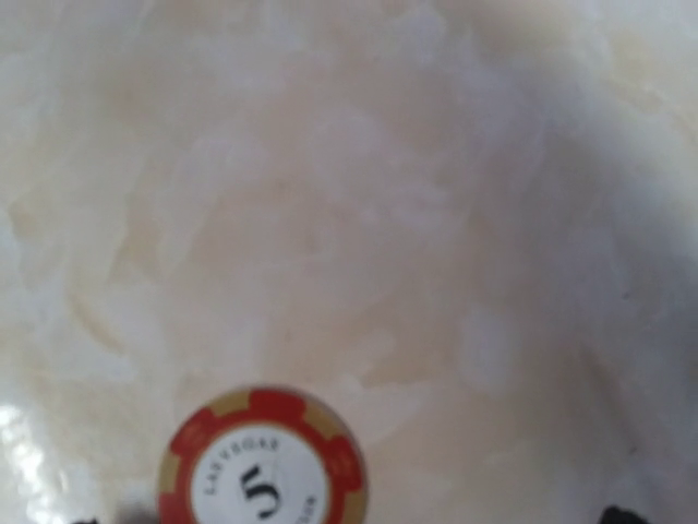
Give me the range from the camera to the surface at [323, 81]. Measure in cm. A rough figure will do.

13 centimetres.

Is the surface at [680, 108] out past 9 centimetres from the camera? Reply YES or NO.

YES.

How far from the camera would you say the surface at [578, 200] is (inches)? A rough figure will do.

5 inches.

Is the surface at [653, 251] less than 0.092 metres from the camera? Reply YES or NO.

NO.

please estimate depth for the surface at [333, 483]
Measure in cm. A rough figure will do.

10 centimetres.

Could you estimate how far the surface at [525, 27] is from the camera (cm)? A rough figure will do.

14 centimetres.

